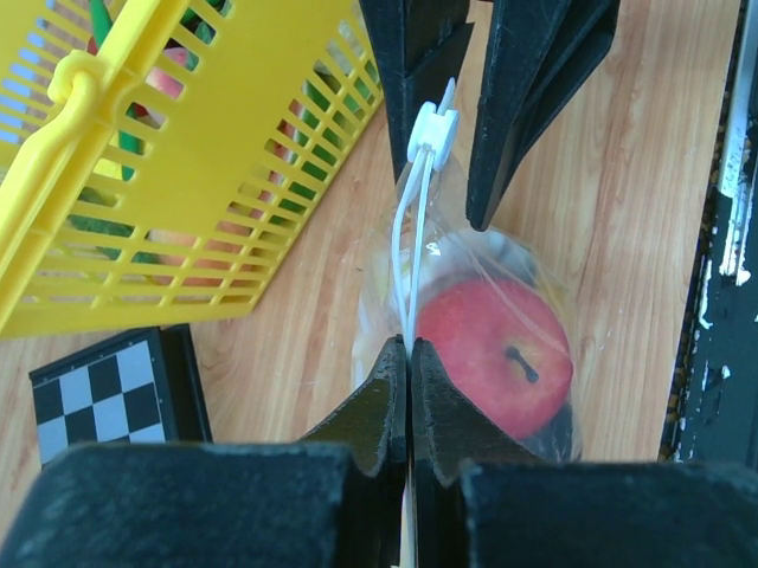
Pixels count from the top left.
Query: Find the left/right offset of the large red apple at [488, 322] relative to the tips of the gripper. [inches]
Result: 1.3 inches to the right
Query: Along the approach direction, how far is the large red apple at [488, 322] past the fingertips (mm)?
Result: approximately 45 millimeters
